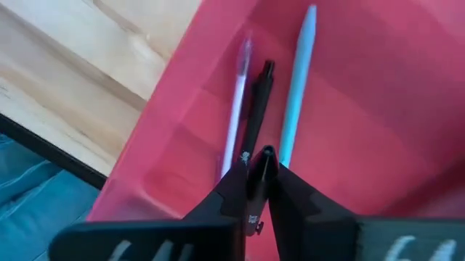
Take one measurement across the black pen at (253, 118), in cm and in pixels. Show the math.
Physical size: about 6.8 cm
Edge pixels: (245, 154), (268, 60)
Size in the image = sqrt((268 - 245)^2 + (154 - 60)^2) = 97 px
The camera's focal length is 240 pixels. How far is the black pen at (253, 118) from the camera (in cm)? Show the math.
Depth = focal length * physical size / size in the image = 240 * 6.8 / 97 = 16.8 cm
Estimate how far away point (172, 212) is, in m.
0.221
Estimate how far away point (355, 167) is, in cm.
16.5
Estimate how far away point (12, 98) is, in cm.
19.2
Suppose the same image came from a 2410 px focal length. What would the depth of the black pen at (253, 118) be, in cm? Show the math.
Depth = focal length * physical size / size in the image = 2410 * 6.8 / 97 = 168.9 cm
